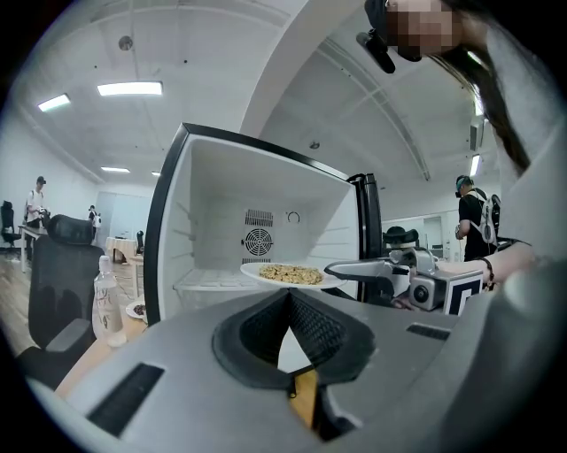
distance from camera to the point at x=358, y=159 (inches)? 121 inches
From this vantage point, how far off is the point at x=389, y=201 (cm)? 383 centimeters
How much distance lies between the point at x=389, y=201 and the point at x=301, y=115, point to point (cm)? 386 centimeters
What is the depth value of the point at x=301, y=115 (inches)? 86 inches
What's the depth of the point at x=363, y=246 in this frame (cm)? 29 centimeters
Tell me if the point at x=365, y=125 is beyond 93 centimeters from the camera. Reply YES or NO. YES
